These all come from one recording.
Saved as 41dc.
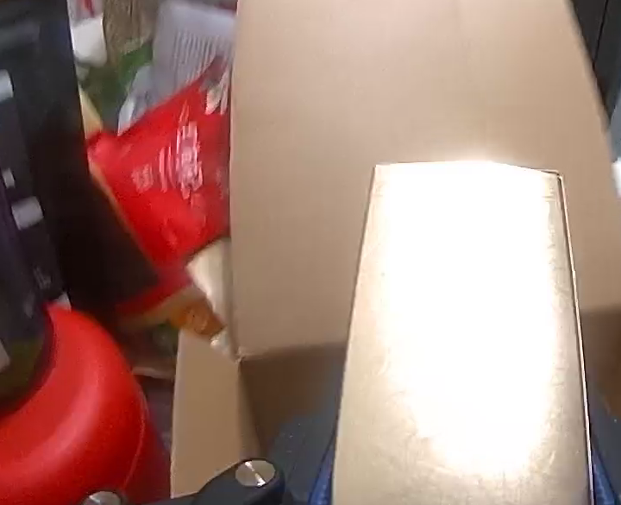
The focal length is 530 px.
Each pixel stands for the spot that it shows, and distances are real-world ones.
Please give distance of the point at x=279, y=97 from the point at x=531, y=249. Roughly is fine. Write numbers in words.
Twenty-one centimetres
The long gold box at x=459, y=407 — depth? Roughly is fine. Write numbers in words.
Nine centimetres
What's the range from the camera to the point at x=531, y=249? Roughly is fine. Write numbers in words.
Ten centimetres
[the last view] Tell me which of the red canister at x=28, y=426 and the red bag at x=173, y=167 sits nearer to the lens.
The red canister
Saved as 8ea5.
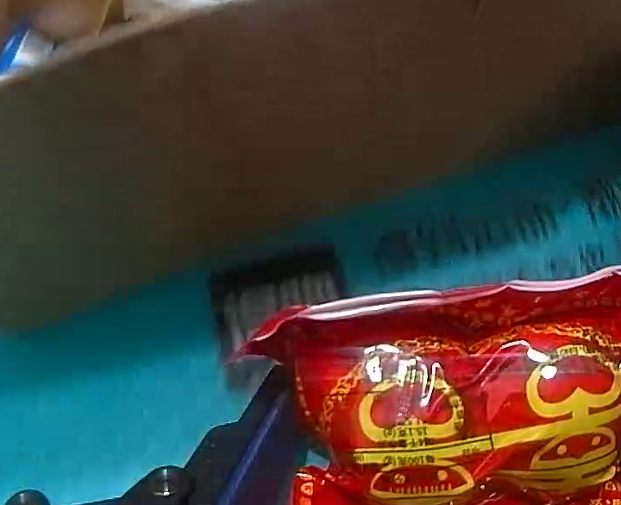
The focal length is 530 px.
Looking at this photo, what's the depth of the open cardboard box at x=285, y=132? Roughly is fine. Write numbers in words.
Eleven centimetres
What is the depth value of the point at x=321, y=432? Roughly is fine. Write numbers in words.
Ten centimetres
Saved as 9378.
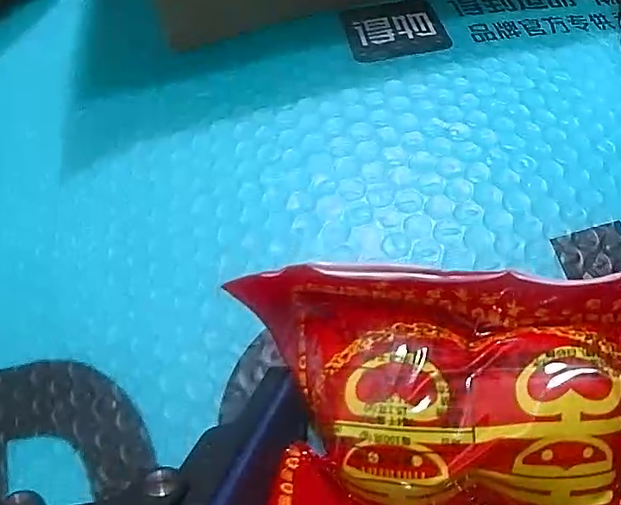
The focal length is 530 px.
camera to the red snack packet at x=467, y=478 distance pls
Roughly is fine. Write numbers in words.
Eight centimetres
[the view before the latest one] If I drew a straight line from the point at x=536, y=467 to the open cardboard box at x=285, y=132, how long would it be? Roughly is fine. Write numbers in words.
Eight centimetres
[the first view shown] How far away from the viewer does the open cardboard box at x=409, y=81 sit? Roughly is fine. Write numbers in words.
Twenty-nine centimetres
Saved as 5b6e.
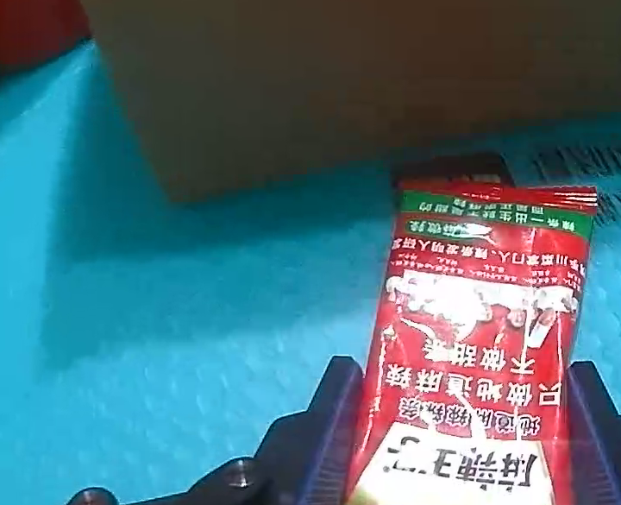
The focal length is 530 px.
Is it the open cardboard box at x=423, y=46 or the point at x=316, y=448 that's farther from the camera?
The open cardboard box at x=423, y=46
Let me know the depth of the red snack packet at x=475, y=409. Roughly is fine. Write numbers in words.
Eleven centimetres
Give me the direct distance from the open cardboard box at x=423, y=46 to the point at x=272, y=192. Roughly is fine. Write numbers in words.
Seven centimetres
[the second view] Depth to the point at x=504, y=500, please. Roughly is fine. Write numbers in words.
Nine centimetres
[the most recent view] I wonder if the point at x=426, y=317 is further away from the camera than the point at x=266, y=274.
No
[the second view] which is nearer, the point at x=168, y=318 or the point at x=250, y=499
The point at x=250, y=499
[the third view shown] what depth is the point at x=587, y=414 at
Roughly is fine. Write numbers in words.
Eight centimetres
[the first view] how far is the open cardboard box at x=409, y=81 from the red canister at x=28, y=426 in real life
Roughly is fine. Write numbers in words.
Twenty-five centimetres
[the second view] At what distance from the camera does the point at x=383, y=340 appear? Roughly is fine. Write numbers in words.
Nine centimetres
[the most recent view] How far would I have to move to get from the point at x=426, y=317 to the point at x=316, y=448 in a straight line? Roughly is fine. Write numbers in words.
Five centimetres
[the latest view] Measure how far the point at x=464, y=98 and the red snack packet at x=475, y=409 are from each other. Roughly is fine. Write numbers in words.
Nine centimetres
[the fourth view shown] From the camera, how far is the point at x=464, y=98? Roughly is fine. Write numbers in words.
Fifteen centimetres
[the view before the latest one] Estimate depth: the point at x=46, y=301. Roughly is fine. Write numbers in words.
Sixteen centimetres
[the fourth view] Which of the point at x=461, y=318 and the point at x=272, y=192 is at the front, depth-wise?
The point at x=461, y=318
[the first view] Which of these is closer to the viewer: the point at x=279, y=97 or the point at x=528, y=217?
The point at x=528, y=217
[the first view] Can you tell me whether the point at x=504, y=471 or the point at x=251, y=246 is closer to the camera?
The point at x=504, y=471
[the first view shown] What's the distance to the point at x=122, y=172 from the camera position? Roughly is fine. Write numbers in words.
Twenty-four centimetres
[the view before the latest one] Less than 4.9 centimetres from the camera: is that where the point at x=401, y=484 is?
No
